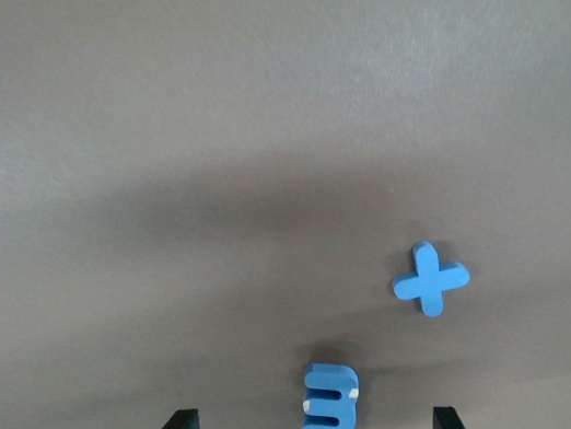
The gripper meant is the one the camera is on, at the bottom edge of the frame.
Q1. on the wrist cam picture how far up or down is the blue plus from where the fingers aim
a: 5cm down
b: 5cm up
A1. b

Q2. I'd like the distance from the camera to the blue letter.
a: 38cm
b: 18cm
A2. b

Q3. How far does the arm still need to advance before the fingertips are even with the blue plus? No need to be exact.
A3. 1cm

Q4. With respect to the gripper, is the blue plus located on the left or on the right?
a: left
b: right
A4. b

